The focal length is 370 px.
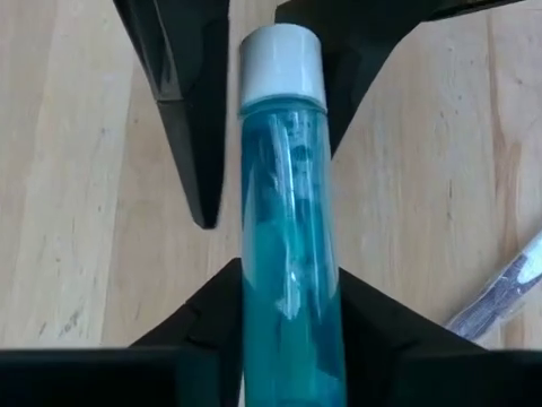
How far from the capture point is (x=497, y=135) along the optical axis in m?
0.189

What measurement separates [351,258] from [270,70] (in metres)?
0.113

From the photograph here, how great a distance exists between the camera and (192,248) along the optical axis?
0.562 feet

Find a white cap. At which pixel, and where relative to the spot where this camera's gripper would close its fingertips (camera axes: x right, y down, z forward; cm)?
[282,68], offset (0.1, -5.1, -2.6)

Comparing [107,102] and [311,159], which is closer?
[311,159]

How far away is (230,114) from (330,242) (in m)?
0.120

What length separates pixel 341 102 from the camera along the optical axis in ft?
0.339

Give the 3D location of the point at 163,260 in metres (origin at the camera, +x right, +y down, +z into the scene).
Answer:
(-0.051, 0.027, 0.169)

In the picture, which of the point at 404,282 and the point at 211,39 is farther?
the point at 404,282

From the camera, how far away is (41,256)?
0.545 feet

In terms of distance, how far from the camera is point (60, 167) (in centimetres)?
17.4

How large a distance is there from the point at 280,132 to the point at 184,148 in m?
0.025

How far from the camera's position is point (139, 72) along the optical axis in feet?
0.606

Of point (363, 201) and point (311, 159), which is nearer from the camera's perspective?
point (311, 159)

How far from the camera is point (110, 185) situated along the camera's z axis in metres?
0.174

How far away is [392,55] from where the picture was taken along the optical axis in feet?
0.635

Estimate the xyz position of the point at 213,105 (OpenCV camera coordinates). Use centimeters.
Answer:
(-1.4, -2.3, 8.6)
